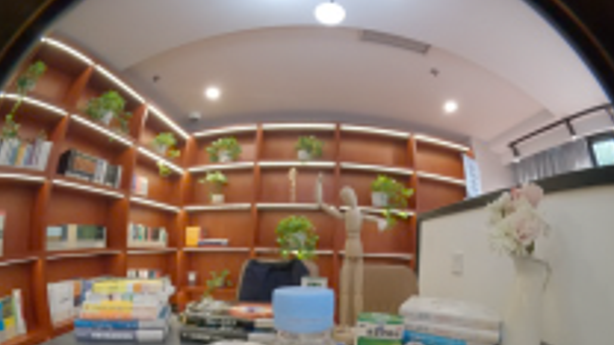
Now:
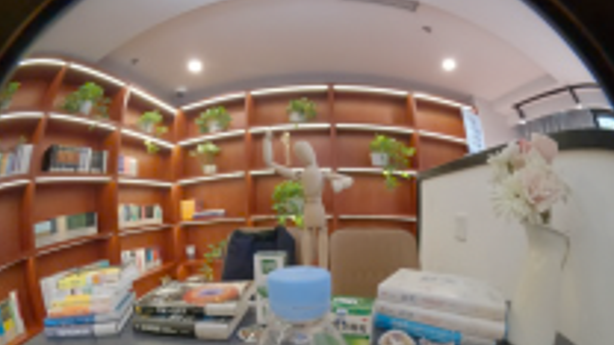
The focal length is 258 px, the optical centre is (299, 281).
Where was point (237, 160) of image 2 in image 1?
[244, 192]
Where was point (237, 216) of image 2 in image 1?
[241, 246]
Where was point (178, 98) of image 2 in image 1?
[192, 124]
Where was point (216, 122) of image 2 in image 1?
[227, 152]
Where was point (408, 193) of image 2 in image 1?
[406, 232]
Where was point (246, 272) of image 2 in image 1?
[263, 298]
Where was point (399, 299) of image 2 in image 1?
[417, 317]
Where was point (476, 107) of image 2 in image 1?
[473, 148]
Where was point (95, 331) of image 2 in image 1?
[139, 337]
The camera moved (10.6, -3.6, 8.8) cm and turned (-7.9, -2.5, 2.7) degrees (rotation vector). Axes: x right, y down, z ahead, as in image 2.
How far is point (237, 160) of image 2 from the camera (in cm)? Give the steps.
Match in image 1: (244, 192)
Lens distortion: too large to triangulate
Depth by eye ≈ 235.9 cm
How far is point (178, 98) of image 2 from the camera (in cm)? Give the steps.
Match in image 1: (192, 124)
Lens distortion: too large to triangulate
Depth by eye ≈ 200.9 cm
